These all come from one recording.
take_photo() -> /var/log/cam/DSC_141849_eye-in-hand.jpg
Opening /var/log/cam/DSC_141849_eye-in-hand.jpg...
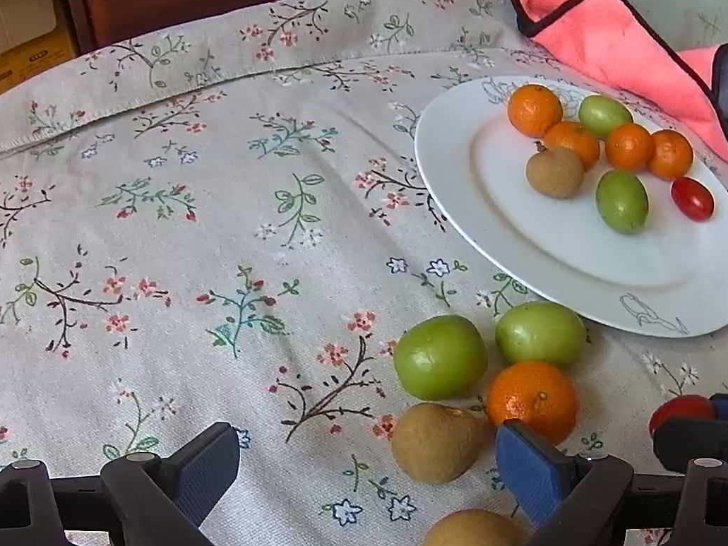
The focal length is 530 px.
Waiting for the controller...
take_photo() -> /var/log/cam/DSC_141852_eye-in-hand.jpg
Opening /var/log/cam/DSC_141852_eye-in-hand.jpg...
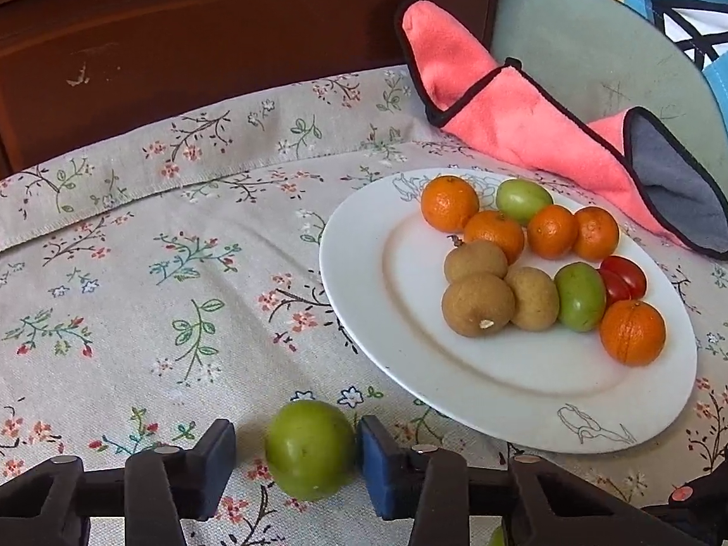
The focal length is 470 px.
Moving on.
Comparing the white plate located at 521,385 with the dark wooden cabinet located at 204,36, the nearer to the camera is the white plate.
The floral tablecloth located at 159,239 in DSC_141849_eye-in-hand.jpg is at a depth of 22.9 centimetres.
